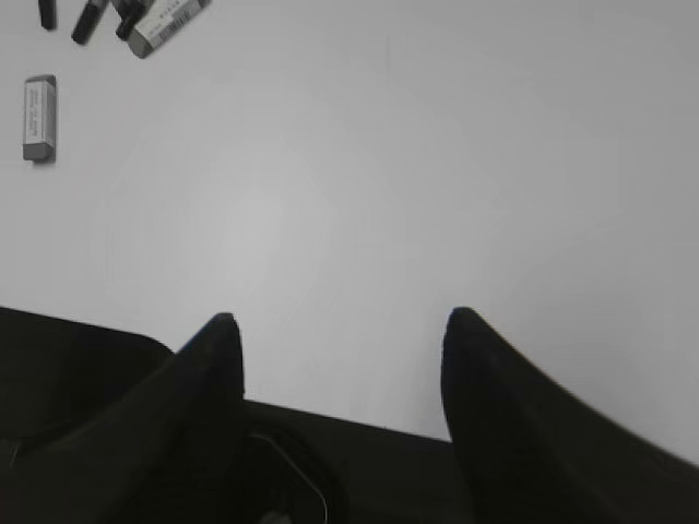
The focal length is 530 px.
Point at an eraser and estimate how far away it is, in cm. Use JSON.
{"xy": [38, 116], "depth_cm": 33.3}
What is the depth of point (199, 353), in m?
0.096
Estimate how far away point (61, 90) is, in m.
0.347
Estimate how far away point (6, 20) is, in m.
0.359
